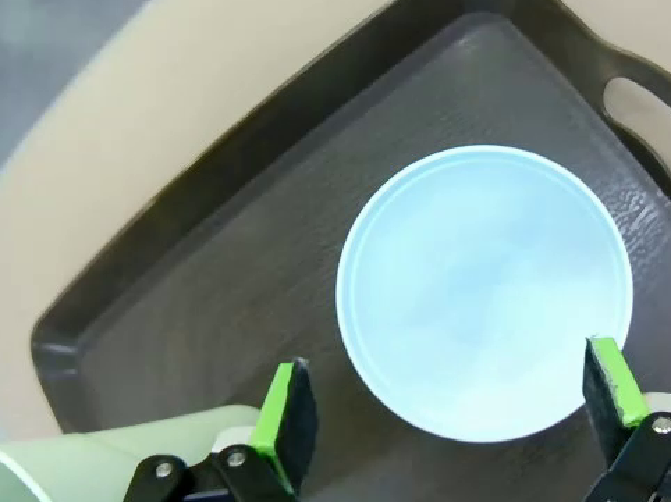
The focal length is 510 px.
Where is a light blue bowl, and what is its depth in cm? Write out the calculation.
Pixel: (485, 260)
Endpoints: (398, 415), (565, 170)
Size in the image = √((565 − 398)² + (415 − 170)²) = 297 px
Physical size ≈ 11.3 cm
Distance = focal length × physical size / size in the image = 510 × 11.3 / 297 = 19.4 cm
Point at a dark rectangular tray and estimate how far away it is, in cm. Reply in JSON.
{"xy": [212, 288], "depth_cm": 26.4}
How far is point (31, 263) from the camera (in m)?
0.302
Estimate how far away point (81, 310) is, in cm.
26.9
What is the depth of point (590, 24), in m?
0.256
